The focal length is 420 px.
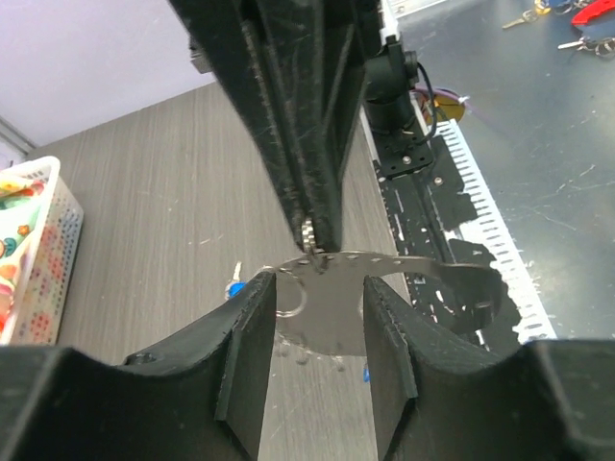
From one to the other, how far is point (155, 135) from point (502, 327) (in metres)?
0.683

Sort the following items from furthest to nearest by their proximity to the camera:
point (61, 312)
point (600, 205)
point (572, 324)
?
1. point (61, 312)
2. point (600, 205)
3. point (572, 324)

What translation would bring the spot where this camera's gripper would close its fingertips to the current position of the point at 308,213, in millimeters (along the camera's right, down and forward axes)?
(-3, -24, -15)

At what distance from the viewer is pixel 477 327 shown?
0.417 m

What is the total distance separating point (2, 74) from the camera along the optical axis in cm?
80.8

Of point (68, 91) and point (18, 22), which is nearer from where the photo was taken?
point (18, 22)

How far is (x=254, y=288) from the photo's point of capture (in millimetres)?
127

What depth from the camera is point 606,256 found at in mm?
419

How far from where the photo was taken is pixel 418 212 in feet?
1.721

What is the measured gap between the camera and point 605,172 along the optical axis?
0.467 m

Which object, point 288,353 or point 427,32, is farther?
point 427,32

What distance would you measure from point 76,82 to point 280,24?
884 millimetres

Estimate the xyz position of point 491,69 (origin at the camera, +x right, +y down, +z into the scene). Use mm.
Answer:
(277, -241, 609)

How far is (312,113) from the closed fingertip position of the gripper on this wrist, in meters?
0.060

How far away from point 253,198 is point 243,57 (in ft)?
1.708

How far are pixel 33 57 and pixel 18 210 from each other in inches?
13.79

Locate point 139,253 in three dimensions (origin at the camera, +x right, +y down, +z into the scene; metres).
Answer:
(-0.259, 0.035, 0.652)

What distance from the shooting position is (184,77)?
84.5 cm

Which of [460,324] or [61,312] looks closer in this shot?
[460,324]

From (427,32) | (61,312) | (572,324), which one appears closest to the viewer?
(572,324)

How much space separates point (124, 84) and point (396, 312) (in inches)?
35.26

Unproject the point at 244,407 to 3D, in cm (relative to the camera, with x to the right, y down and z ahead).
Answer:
(-1.4, 3.9, 9.2)

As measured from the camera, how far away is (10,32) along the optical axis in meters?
0.747

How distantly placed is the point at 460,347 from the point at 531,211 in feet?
1.507

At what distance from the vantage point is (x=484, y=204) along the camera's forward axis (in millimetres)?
499

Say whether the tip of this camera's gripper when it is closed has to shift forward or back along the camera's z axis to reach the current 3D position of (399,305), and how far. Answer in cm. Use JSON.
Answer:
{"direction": "back", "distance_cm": 4.1}

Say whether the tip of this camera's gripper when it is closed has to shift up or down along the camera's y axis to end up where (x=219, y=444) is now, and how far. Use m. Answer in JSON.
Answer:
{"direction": "down", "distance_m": 0.020}
